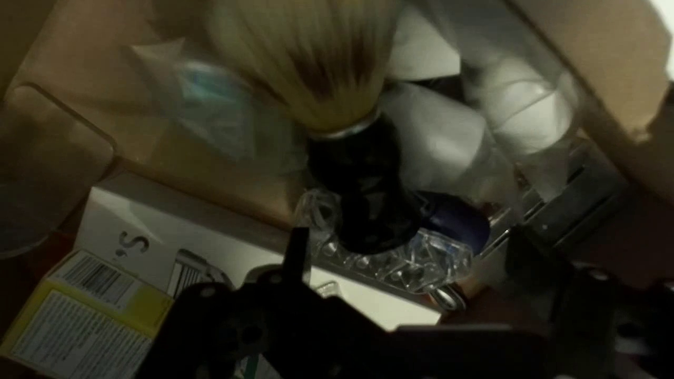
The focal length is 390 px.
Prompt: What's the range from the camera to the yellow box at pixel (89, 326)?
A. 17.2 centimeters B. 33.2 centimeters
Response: A

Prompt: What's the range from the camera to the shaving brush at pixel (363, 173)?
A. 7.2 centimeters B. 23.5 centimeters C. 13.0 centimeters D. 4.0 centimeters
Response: C

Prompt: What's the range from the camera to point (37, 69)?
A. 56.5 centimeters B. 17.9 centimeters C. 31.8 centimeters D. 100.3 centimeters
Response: B

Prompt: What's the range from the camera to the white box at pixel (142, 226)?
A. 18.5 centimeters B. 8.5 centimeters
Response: A

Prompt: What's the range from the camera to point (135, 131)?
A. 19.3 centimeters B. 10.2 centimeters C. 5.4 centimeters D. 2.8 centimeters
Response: A

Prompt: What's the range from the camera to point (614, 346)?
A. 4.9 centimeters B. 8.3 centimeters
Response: B

